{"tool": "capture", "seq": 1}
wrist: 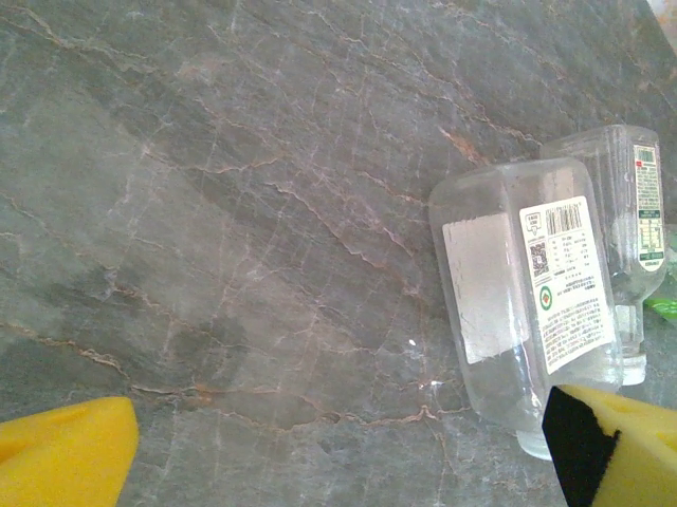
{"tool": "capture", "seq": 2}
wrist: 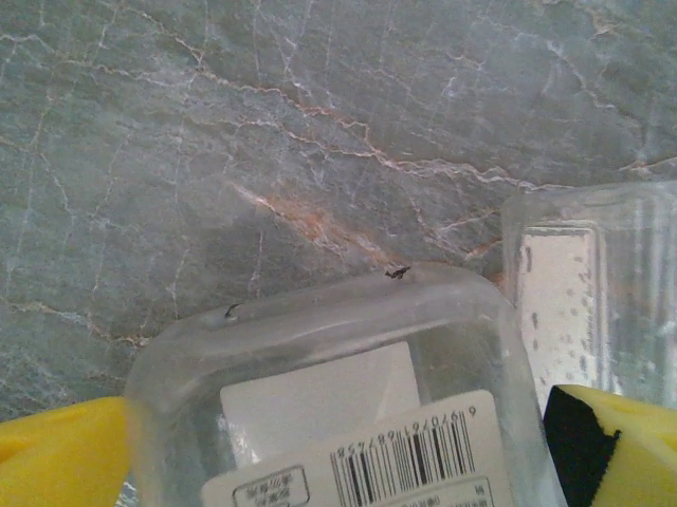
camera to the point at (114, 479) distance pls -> Somewhere near 8.9cm.
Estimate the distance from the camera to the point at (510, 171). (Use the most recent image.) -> It's roughly 14.5cm from the lens.
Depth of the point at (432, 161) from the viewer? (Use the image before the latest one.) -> The point at (432, 161) sits about 25.0cm away.
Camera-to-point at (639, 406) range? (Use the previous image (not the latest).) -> It's 7.7cm away.
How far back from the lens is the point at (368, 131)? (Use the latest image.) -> Roughly 13.5cm.
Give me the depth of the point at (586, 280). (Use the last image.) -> I'd say 15.1cm.
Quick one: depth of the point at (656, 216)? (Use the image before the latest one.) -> Depth: 25.6cm.
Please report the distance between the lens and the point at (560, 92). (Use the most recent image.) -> Somewhere near 14.8cm.
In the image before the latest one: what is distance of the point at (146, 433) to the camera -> The point at (146, 433) sits about 16.3cm away.
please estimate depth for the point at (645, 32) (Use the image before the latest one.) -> I'd say 40.0cm.
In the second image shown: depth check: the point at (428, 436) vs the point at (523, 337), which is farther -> The more distant is the point at (523, 337).
